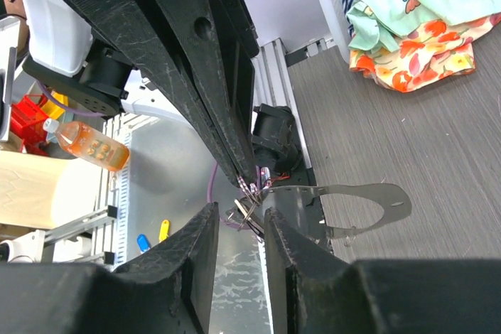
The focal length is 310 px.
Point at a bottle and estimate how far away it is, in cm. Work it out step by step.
Pixel: (81, 140)
Edge pixels: (78, 157), (93, 128)
Size in pixels = sqrt((93 - 78)**2 + (157 - 128)**2) = 33 px
Physical size ~ 7.7 cm
Distance from the camera = focal length * physical size / size in pixels = 310 * 7.7 / 33 = 72.3 cm
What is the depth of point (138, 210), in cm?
73.9
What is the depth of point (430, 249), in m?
0.43
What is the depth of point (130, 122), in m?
0.88
